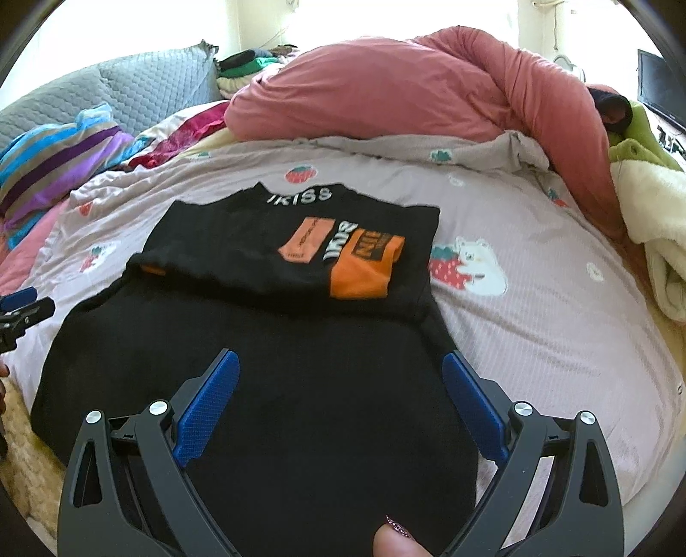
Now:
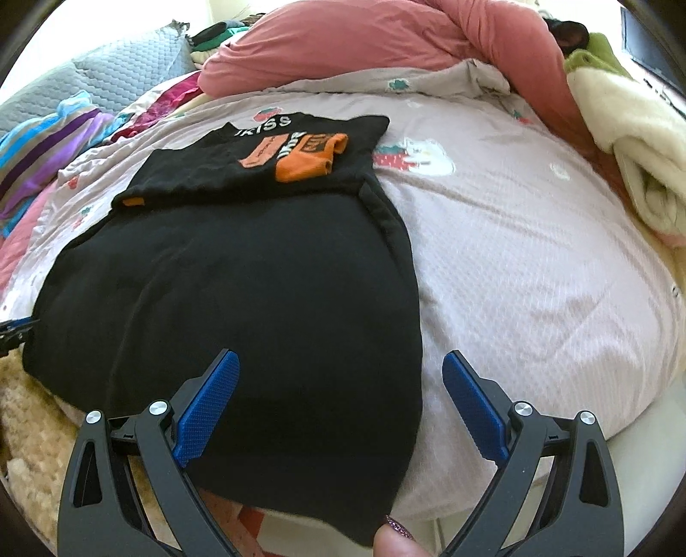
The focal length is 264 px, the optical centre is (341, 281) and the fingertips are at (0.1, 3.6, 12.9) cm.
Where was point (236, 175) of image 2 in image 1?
[280, 279]
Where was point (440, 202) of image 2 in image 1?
[496, 337]
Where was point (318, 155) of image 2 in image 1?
[375, 267]
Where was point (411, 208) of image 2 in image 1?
[471, 346]
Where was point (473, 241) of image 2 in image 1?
[524, 386]
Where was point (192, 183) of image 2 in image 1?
[225, 273]
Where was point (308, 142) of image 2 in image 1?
[360, 241]
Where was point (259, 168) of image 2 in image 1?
[305, 268]
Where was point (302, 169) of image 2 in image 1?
[359, 286]
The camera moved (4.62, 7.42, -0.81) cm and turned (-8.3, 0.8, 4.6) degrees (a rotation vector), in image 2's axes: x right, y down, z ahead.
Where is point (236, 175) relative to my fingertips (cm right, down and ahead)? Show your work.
Same point in image 1: (280, 279)
Lens distortion: too large to triangulate
Depth ≈ 23.0 cm
Right of the camera ≈ -10.3 cm
Down from the camera ≈ -10.4 cm
Offset = (right, down, depth) - fingertips = (-10.3, -10.4, 23.0) - (0.1, 3.6, 12.9) = (-10.4, -14.0, 10.1) cm
Between the fingers? no
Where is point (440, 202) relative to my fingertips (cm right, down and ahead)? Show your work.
Same point in image 1: (496, 337)
Lens distortion: too large to triangulate
Depth ≈ 20.2 cm
Right of the camera ≈ 8.3 cm
Down from the camera ≈ -6.6 cm
Offset = (right, down, depth) - fingertips = (8.3, -6.6, 20.2) - (0.1, 3.6, 12.9) = (8.2, -10.2, 7.3) cm
Between the fingers? no
